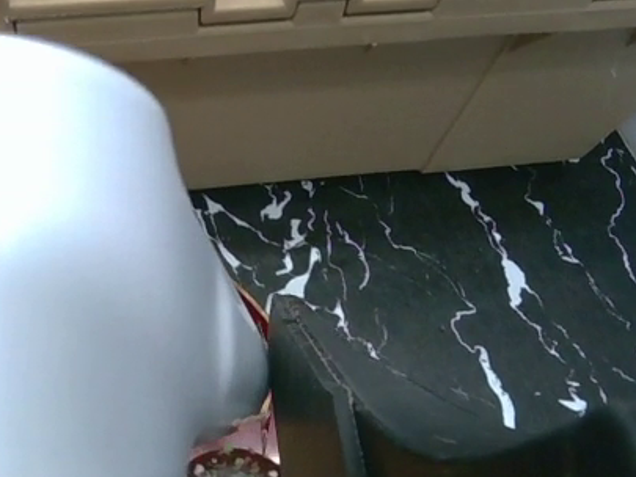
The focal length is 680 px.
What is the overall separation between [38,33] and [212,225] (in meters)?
0.187

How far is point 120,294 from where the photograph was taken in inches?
2.76

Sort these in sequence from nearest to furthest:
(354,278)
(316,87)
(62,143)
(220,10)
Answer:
(62,143)
(220,10)
(316,87)
(354,278)

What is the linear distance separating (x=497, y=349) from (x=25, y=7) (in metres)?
0.291

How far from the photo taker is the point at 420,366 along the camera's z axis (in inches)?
14.48

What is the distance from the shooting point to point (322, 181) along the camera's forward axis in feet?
1.329

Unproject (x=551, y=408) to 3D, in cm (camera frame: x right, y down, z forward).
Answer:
(11.6, 8.6, 37.3)

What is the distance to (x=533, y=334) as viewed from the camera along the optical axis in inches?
15.33

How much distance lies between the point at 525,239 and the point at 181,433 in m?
0.362

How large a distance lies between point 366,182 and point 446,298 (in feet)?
0.263

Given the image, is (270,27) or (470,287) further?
(470,287)

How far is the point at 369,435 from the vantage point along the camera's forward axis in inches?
2.88

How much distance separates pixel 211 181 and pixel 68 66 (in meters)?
0.296

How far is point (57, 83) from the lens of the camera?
6.9 cm

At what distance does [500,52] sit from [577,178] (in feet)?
0.533

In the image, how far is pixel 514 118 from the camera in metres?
0.368

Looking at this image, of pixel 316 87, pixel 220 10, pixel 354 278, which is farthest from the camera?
pixel 354 278

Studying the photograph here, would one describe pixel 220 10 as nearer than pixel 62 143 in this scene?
No

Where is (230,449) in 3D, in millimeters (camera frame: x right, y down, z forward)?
(-39, 93, 299)

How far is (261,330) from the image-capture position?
33.5cm

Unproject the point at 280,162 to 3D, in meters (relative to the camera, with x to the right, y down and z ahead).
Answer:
(-0.021, -0.040, 0.363)

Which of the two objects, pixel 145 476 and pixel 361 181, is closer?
pixel 145 476

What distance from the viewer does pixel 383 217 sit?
40.3 cm
